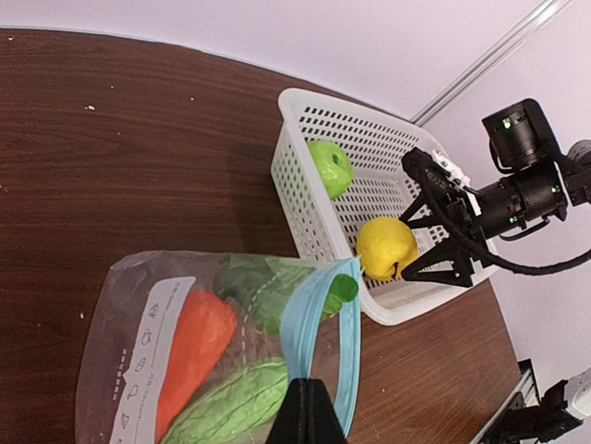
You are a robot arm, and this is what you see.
depth of the spot at (549, 333) (inches) ... 21.4
depth of the spot at (398, 94) (inches) ... 28.3
depth of the spot at (393, 396) (inches) ... 12.9
depth of the spot at (548, 146) (inches) ... 9.1
depth of the spot at (55, 193) (inches) ... 8.9
depth of the spot at (462, 344) (inches) ... 17.7
the spot at (472, 353) distance to camera (inches) ... 17.9
est. distance the spot at (549, 333) to the spot at (472, 353) (inches) ... 11.8
